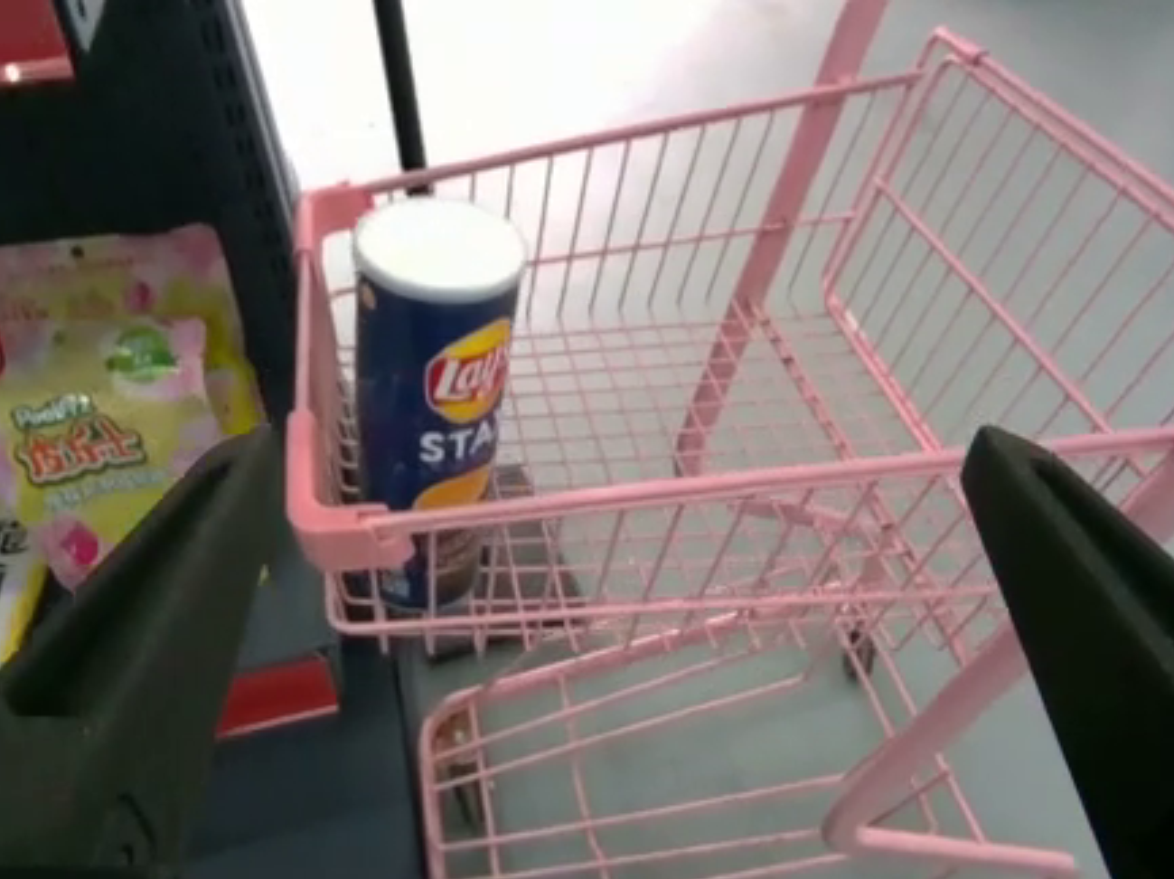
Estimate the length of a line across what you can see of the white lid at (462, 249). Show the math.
Actual span ≈ 6.5 cm
Edges: (356, 249), (524, 249)
Apparent span = 524 − 356 = 168 px
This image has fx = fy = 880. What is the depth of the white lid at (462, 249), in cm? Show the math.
Distance = focal length × actual span / apparent span = 880 × 6.5 / 168 = 34.0 cm
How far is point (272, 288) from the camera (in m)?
0.691
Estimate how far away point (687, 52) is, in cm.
232.7
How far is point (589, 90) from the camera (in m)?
2.207
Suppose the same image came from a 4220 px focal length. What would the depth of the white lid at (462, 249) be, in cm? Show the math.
Distance = focal length × actual span / apparent span = 4220 × 6.5 / 168 = 163.3 cm
